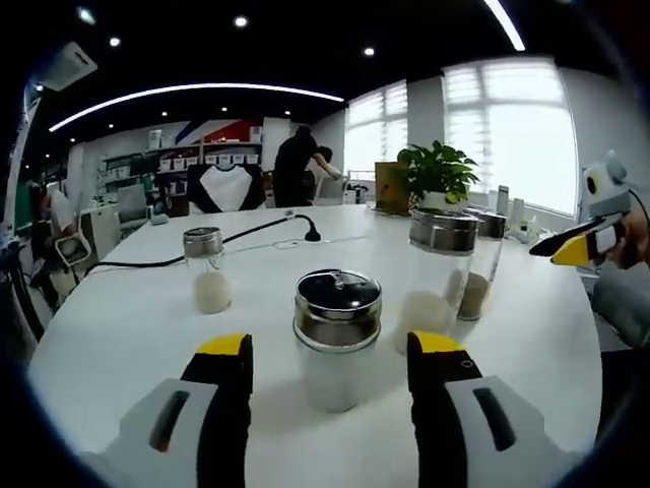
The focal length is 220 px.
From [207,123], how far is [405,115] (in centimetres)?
429.6

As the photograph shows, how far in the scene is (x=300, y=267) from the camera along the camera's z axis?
33.9 centimetres

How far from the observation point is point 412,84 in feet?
7.733

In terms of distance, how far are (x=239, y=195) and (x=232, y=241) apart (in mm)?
728

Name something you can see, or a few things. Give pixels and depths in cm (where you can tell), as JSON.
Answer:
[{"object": "small shaker", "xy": [207, 269], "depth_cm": 18.9}, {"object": "white tabletop", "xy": [122, 336]}, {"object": "seasoning bottle", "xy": [336, 338], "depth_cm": 8.8}]

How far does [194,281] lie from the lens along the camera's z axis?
0.613 feet

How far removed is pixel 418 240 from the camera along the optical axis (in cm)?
13.8

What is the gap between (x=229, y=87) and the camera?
10.293ft

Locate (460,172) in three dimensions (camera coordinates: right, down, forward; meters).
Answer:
(0.539, -0.294, 0.751)

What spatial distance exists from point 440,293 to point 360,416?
0.331ft

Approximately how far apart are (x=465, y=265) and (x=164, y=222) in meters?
0.900

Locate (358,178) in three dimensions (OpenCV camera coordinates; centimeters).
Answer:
(47.5, -119.8, 389.2)

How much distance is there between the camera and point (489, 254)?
17.4cm

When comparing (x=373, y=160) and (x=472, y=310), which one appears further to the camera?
(x=373, y=160)

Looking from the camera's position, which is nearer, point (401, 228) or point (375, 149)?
point (401, 228)

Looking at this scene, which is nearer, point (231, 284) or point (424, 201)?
point (231, 284)

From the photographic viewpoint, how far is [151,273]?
0.260m

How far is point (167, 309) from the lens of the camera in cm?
18.6
